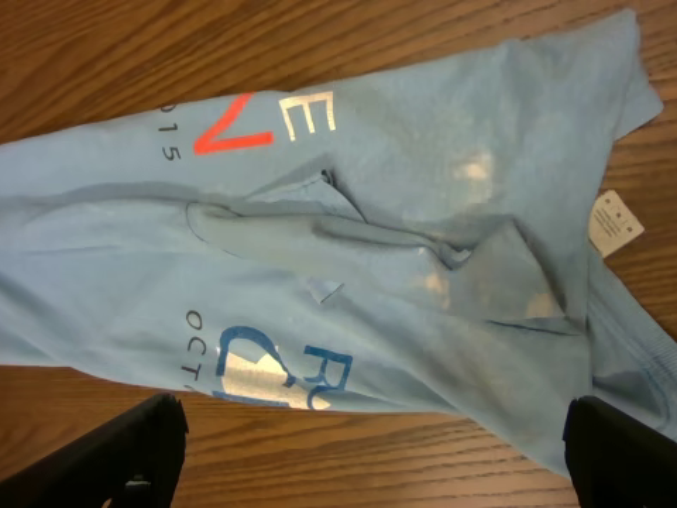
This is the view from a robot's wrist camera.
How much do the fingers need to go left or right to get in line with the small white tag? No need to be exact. 5 inches to the right
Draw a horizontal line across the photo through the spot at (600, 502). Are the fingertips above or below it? above
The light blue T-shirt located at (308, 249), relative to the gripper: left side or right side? left
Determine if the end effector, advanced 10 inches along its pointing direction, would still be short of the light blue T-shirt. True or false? false
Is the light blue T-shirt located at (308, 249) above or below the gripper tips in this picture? above
